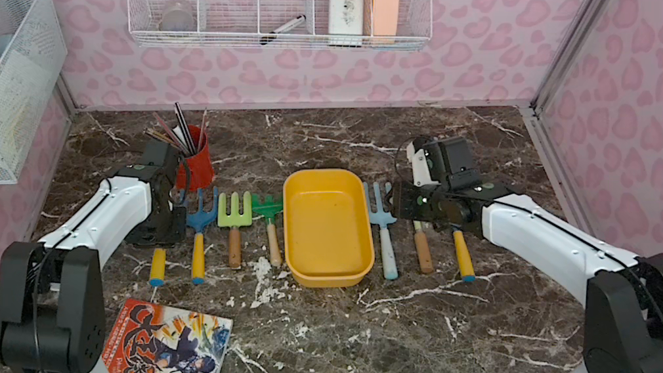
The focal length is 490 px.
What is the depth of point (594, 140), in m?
1.082
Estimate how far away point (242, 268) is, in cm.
95.4
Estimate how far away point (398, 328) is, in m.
0.882
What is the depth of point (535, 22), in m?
1.097
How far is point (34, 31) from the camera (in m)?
0.955
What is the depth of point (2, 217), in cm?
100.4
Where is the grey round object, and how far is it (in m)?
(176, 18), 0.990 m
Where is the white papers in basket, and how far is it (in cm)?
(0, 132), 83.7 cm
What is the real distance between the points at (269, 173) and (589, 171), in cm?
71.8
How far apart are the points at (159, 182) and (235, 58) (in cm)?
54.2
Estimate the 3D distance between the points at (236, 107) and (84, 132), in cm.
37.5
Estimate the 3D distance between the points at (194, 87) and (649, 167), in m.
0.982
